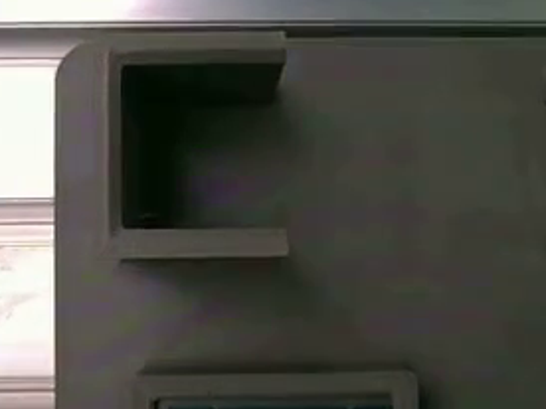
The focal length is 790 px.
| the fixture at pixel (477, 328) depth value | 173 millimeters. |
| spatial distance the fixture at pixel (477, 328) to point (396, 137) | 46 millimeters. |
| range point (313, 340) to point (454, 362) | 31 millimeters. |
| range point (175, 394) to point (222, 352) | 17 millimeters. |
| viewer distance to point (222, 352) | 169 millimeters. |
